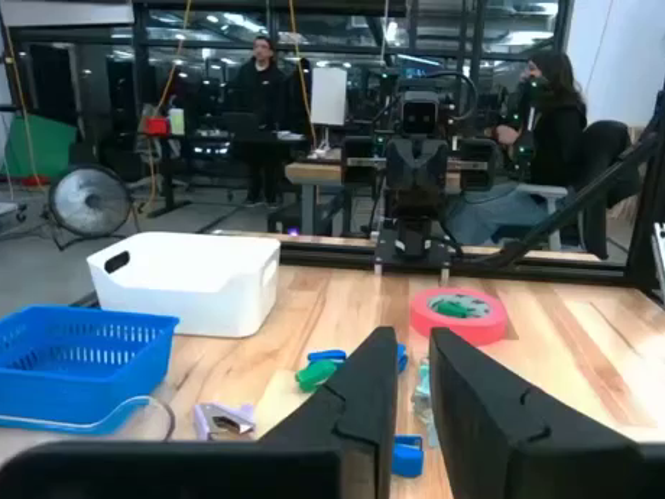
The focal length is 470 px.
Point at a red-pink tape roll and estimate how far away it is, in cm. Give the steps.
Pixel: (482, 330)
Endpoints: (411, 304), (507, 325)
Size in the image = sqrt((507 - 411)^2 + (325 - 304)^2) = 98 px
Actual size ≈ 11.7 cm
Depth = focal length * actual size / size in the image = 470 * 11.7 / 98 = 56.1 cm
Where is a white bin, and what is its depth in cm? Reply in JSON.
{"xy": [219, 289], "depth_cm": 49.9}
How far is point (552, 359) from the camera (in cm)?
51.2
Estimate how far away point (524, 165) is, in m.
2.236
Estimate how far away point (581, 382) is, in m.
0.468
